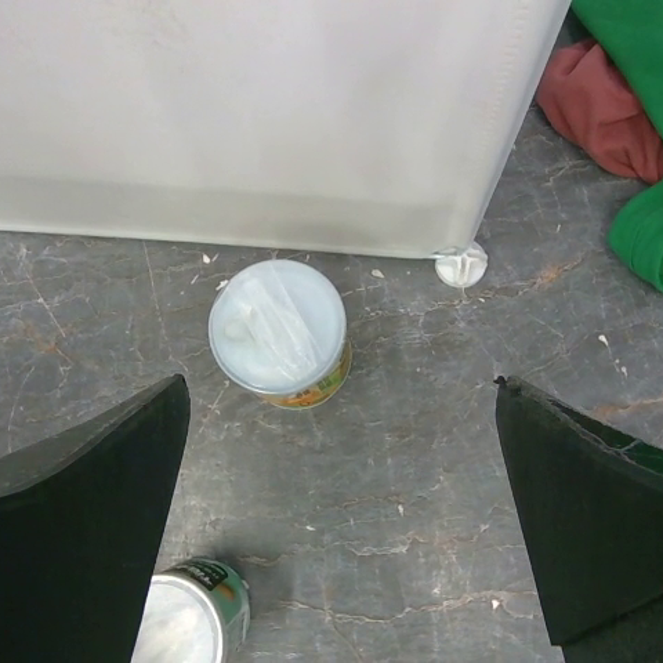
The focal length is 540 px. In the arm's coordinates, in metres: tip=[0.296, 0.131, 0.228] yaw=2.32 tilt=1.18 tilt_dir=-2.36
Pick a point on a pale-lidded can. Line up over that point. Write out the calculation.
Pale-lidded can: at (278, 329)
Going straight down, the gripper lands at: (366, 453)
Gap right in the image ≈ -0.043 m
Gap up in the image ≈ 0.059 m
Image right, in the arm's axes = (cos(yaw), sin(yaw)) = (cos(2.32), sin(2.32)) = (-0.681, 0.732)
Image up, in the arm's axes = (-sin(yaw), cos(yaw)) = (-0.732, -0.681)
Move = gap right × image right + gap up × image up = -0.043 × (-0.681, 0.732) + 0.059 × (-0.732, -0.681) = (-0.014, -0.072) m
Goal = tip + move = (0.296, 0.131) + (-0.014, -0.072) = (0.282, 0.059) m
Distance to move = √((-0.014)² + (-0.072)²) = 0.073 m
Lined up before moving (within 0.02 m)? 0.073 ≥ 0.02, so no
